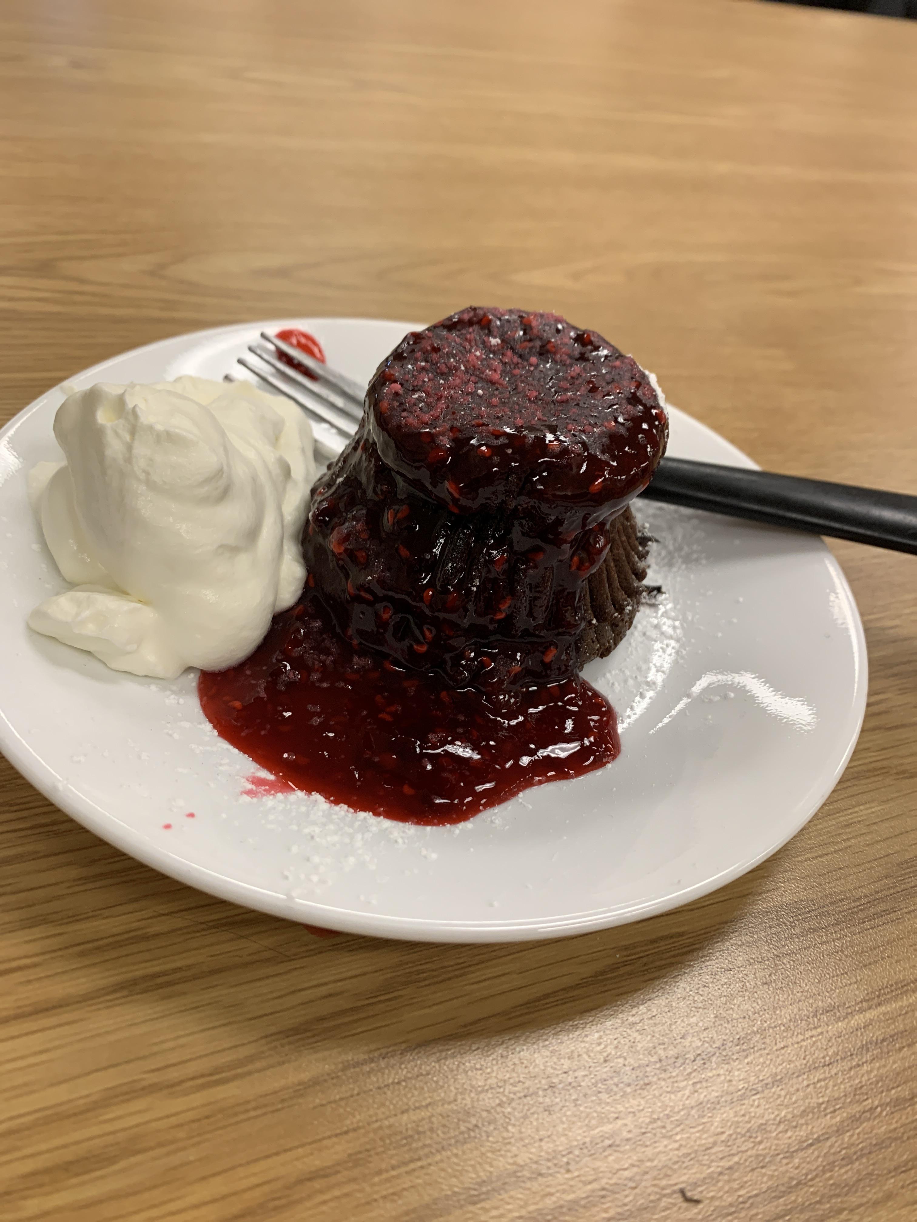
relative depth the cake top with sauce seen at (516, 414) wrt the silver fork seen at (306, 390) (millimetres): -60
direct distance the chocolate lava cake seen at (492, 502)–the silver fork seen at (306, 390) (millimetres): 80
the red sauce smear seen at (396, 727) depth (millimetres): 273
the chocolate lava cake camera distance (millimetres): 268
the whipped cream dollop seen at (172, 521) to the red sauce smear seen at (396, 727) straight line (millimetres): 55
